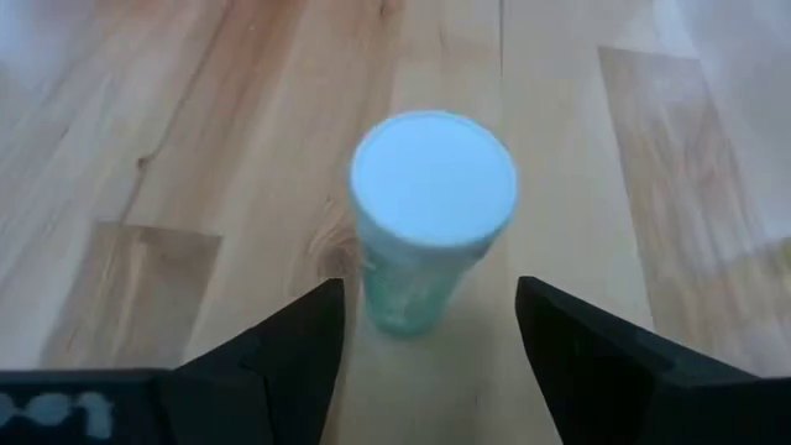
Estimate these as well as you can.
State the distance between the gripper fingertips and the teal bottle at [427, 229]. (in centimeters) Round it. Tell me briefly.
The teal bottle at [427, 229] sits 6 centimeters from the gripper's fingertips.
